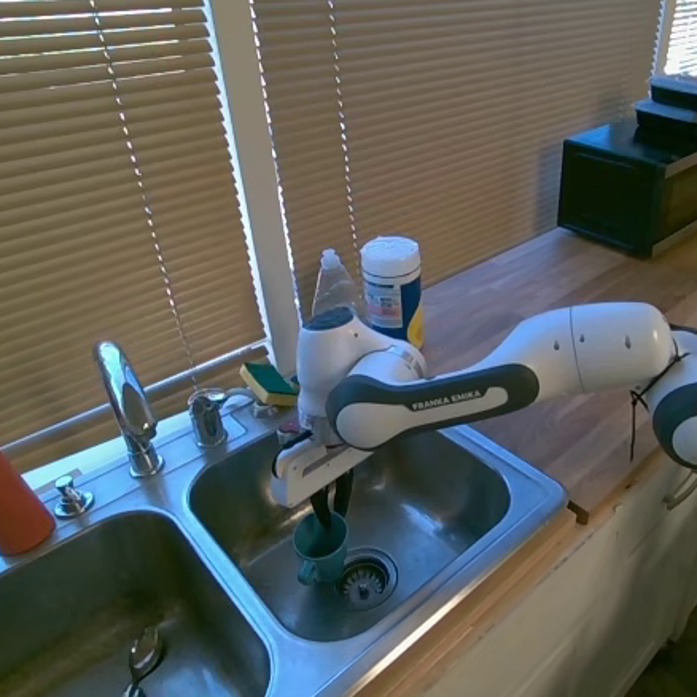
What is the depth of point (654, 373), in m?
0.758
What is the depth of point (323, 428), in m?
0.876
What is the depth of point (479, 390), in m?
0.740
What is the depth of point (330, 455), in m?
0.920
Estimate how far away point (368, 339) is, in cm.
84.7
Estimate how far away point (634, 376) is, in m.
0.756
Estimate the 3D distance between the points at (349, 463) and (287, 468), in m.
0.123
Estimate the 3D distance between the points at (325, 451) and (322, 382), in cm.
11.8
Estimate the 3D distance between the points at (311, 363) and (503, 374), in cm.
26.5
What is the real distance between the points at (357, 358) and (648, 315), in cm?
37.5
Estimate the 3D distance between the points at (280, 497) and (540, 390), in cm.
39.0
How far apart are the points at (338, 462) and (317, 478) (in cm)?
4.1
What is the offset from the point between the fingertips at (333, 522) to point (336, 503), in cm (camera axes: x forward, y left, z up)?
-0.2, -0.5, 3.0
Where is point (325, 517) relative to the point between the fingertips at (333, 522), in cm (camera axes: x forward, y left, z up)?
-3.3, 0.6, 1.8
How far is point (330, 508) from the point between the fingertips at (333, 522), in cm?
4.7
